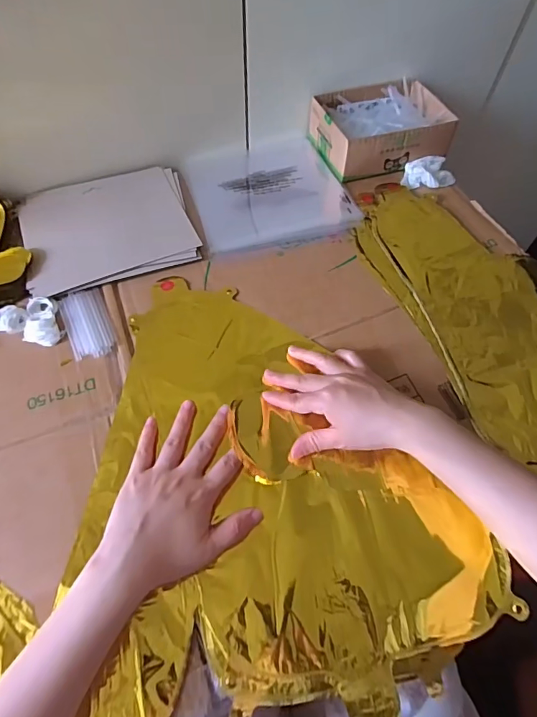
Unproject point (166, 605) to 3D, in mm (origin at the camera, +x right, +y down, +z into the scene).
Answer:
(-79, 187, 395)

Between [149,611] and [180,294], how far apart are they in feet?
0.982

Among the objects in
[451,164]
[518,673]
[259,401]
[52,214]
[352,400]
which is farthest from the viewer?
[451,164]

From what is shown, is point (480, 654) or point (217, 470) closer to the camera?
point (217, 470)

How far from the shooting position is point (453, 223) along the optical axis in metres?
0.573

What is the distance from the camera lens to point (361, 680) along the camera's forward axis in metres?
0.383

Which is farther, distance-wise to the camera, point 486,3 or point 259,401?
point 486,3

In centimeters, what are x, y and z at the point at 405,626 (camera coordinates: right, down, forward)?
(11.2, 20.8, 39.5)

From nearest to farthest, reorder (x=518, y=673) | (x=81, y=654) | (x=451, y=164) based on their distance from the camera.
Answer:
1. (x=81, y=654)
2. (x=518, y=673)
3. (x=451, y=164)

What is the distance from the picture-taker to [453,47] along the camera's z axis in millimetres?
669

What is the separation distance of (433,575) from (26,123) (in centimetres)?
66.1

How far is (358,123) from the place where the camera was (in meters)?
0.601

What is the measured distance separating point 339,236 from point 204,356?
9.47 inches

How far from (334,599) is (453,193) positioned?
0.528 meters

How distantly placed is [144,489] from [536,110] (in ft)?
4.635

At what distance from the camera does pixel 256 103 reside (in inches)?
25.06

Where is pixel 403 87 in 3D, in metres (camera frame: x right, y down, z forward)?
(0.214, -0.431, 0.630)

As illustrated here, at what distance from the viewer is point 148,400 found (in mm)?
462

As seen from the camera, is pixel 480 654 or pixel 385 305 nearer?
pixel 385 305

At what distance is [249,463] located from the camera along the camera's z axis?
0.446m

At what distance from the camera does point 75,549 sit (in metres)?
0.408

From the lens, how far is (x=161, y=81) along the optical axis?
0.569 meters

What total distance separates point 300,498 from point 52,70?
0.569 m
